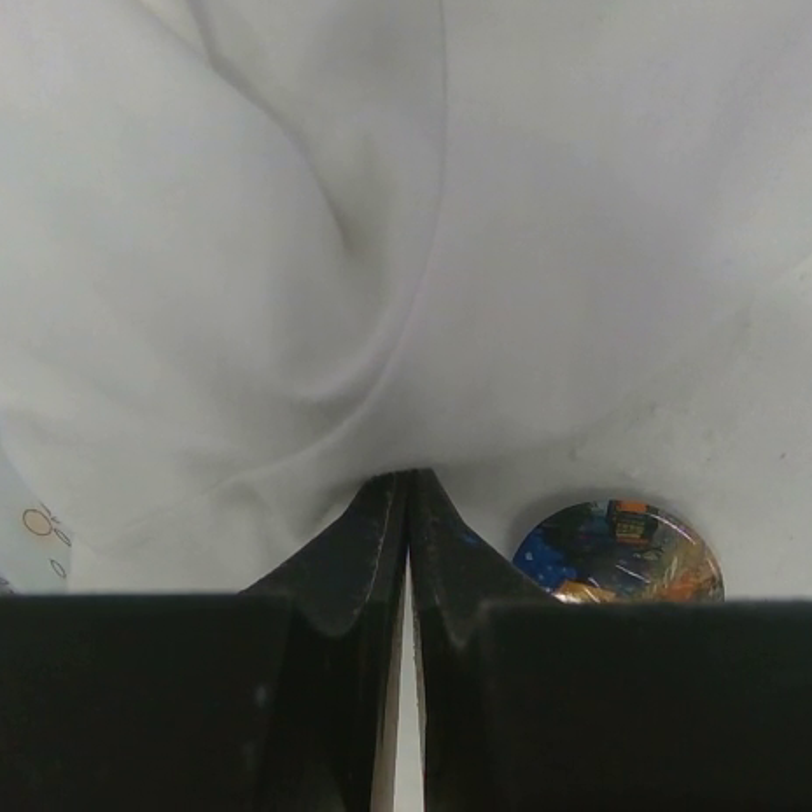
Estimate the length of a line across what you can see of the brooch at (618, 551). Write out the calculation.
Real size ≈ 3.9 cm
Opposite edges: (517, 551), (709, 551)
Apparent size = 709 − 517 = 192 px
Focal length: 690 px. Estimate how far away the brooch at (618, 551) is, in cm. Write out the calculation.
Depth = focal length × real size ÷ apparent size = 690 × 3.9 ÷ 192 = 14.0 cm
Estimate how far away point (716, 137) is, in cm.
11.4
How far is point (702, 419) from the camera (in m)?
0.133
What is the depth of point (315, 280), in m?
0.138
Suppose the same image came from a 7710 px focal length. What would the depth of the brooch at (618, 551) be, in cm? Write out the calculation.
Depth = focal length × real size ÷ apparent size = 7710 × 3.9 ÷ 192 = 156.6 cm
